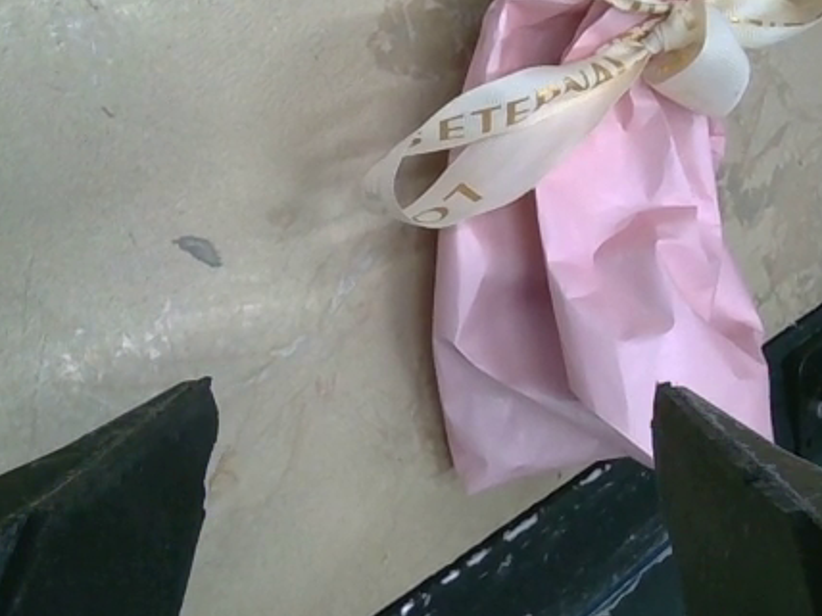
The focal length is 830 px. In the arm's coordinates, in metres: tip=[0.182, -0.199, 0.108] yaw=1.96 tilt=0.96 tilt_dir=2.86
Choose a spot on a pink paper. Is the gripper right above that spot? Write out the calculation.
Pink paper: at (592, 294)
Spot straight below the gripper: (196, 313)
Offset right in the image: about 0.095 m
Offset up in the image: about 0.002 m
Image right, in the arm's axes = (cos(yaw), sin(yaw)) = (cos(1.96), sin(1.96)) = (-0.379, 0.925)
Image up, in the arm's axes = (-sin(yaw), cos(yaw)) = (-0.925, -0.379)
Move = offset right * image right + offset up * image up = 0.095 * (-0.379, 0.925) + 0.002 * (-0.925, -0.379) = (-0.038, 0.087) m
Goal = tip + move = (0.182, -0.199) + (-0.038, 0.087) = (0.144, -0.112) m
Length of the move = sqrt((-0.038)^2 + 0.087^2) = 0.095 m
Lined up (within 0.02 m)? 0.095 >= 0.02, so no
